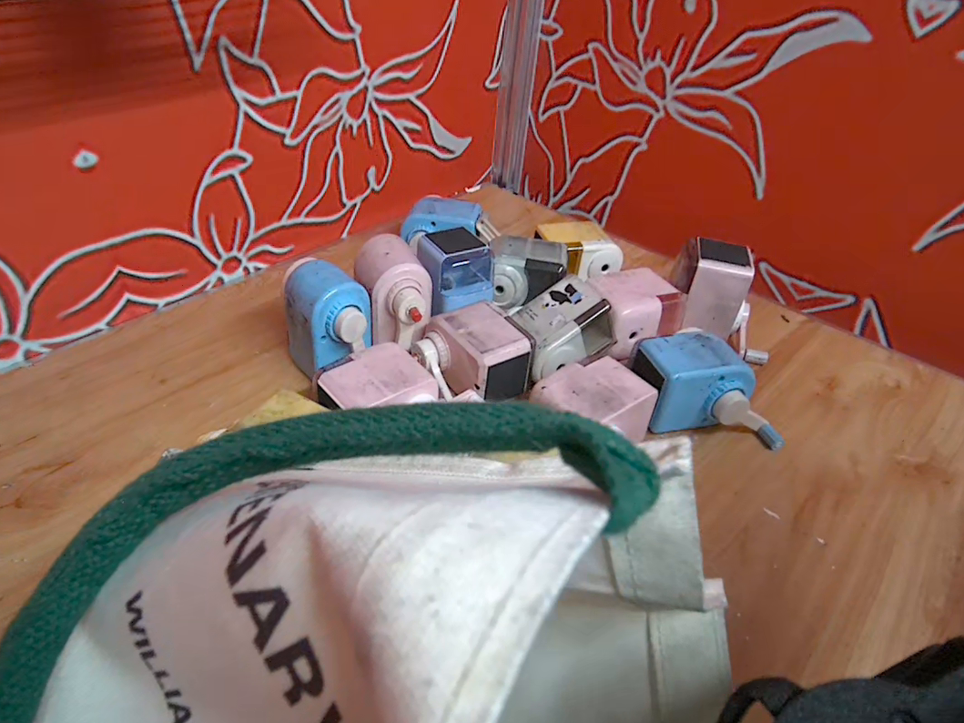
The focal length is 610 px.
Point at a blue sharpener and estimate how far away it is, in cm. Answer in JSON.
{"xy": [324, 292], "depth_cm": 48.4}
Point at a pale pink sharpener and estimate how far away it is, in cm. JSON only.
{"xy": [597, 391], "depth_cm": 45.4}
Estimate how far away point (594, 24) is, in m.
0.77
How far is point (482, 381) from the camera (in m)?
0.48
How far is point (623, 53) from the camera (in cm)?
75.5
